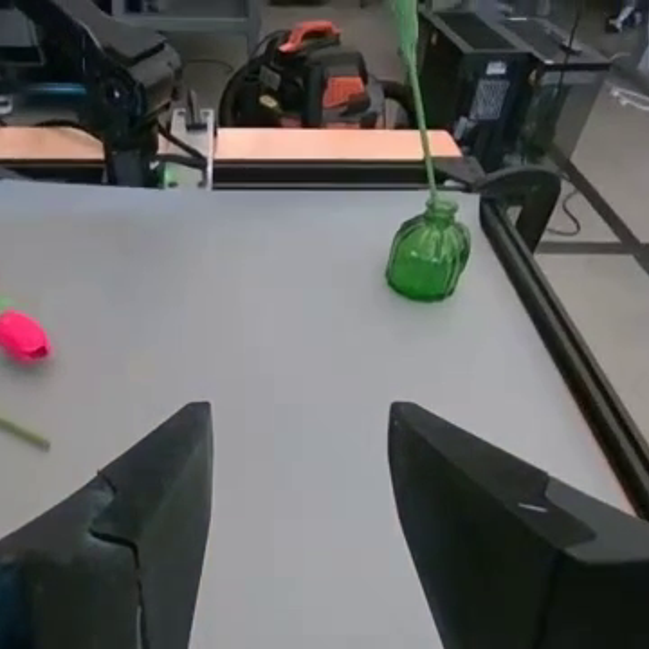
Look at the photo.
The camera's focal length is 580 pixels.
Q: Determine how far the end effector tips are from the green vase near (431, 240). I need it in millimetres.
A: 416 millimeters
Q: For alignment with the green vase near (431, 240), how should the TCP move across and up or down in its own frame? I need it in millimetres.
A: right 143 millimeters; down 48 millimeters
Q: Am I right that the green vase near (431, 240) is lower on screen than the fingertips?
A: no
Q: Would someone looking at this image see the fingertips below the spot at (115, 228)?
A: yes
